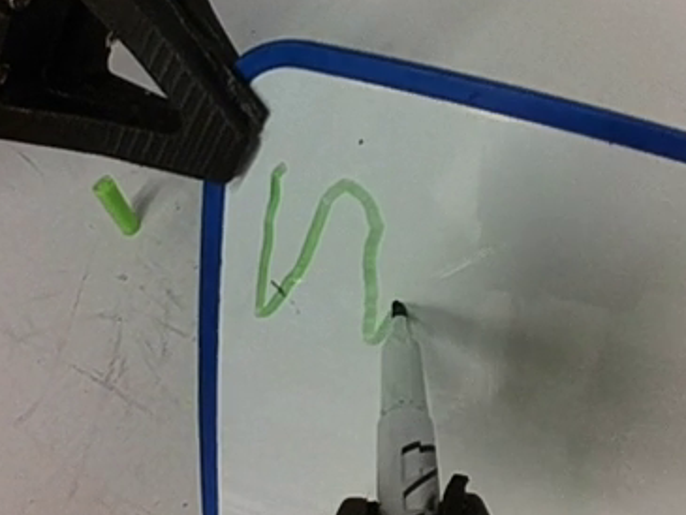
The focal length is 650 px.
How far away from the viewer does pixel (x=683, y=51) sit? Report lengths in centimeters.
38 cm
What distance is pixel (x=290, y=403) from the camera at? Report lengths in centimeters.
17 cm
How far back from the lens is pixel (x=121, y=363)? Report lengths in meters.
0.31 m
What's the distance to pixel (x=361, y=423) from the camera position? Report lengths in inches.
6 in
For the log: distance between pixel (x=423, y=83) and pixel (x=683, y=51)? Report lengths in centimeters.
36 cm
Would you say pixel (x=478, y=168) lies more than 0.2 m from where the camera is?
no
